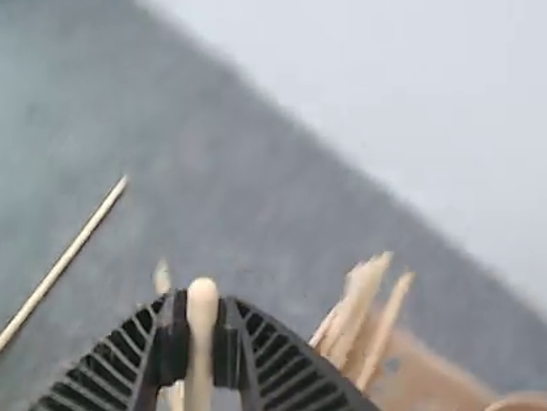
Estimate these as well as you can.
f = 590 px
Which object, the spot at (225,363) or the basket at (410,398), has more distance to the camera? basket at (410,398)
Which one's further back, the spot at (88,300) or the spot at (442,392)? spot at (88,300)
Of the spot at (496,397) and the spot at (342,202), which sits deeper in the scene? spot at (342,202)
depth check: the spot at (111,251) vs the spot at (230,330), which is farther spot at (111,251)
Please give distance of the basket at (410,398) from the spot at (111,251). Measure in cm. 24.0
